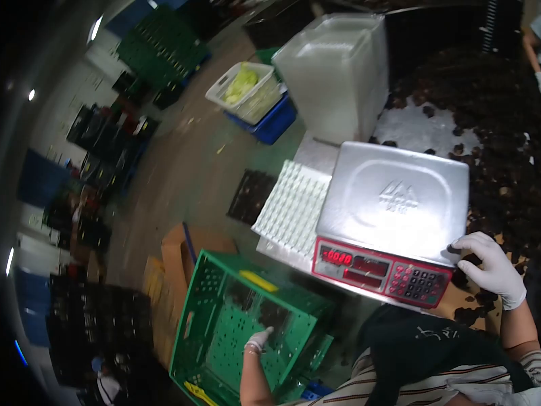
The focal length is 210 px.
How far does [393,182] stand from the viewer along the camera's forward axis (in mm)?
343

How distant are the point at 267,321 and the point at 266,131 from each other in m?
1.212

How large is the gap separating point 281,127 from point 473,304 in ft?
4.887

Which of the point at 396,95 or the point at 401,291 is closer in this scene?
the point at 401,291

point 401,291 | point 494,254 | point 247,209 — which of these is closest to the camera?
point 494,254

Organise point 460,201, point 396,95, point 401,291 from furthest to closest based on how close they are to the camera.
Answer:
point 396,95 > point 401,291 > point 460,201

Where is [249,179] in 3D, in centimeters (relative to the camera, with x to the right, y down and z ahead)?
(-13.3, -14.5, 129.1)

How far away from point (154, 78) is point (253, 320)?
123.96 inches

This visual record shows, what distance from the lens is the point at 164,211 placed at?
1900mm

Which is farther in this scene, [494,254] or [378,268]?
[378,268]

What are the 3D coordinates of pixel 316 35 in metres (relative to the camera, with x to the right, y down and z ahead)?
(0.084, -0.389, 0.357)

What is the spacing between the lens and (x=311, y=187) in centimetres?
53.1

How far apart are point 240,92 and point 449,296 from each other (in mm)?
1533

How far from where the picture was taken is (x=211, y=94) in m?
1.385

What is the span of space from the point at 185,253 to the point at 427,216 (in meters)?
1.235

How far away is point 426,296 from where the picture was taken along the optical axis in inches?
11.46

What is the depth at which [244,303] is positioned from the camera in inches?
24.80

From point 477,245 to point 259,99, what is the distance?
55.33 inches

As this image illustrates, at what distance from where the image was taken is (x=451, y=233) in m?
0.262

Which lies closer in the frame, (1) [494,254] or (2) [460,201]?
(1) [494,254]

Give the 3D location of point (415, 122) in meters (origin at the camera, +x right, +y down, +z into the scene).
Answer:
(0.391, -0.234, 0.444)

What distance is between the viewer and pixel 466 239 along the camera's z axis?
0.663ft

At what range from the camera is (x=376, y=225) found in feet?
1.124
